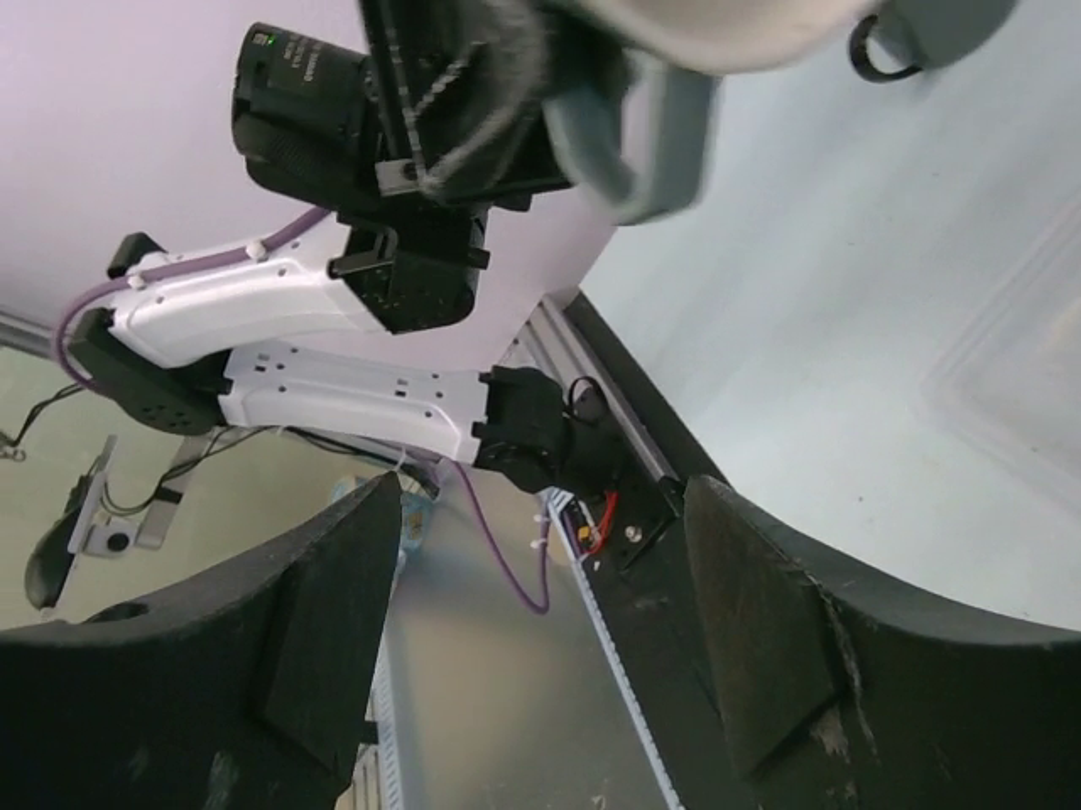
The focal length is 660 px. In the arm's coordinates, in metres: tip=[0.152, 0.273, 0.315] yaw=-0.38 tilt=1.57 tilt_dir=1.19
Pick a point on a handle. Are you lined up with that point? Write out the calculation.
Handle: at (583, 117)
Where the gripper would land if lowered straight down: (1069, 704)
Error right in the image ≈ 0.047 m, after correcting for the viewing angle (in raw pixels, the point is left of the landing spot)
Error up in the image ≈ 0.064 m
Image right, in the arm's axes = (cos(yaw), sin(yaw)) = (cos(-0.38), sin(-0.38)) = (0.929, -0.371)
Image up, in the arm's axes = (-sin(yaw), cos(yaw)) = (0.371, 0.929)
Move = error right * image right + error up * image up = 0.047 * (0.929, -0.371) + 0.064 * (0.371, 0.929) = (0.067, 0.042) m
Goal = tip + move = (0.152, 0.273) + (0.067, 0.042) = (0.219, 0.315) m
Length of the move = sqrt(0.067^2 + 0.042^2) = 0.079 m
Lined up (within 0.02 m)? 0.079 >= 0.02, so no
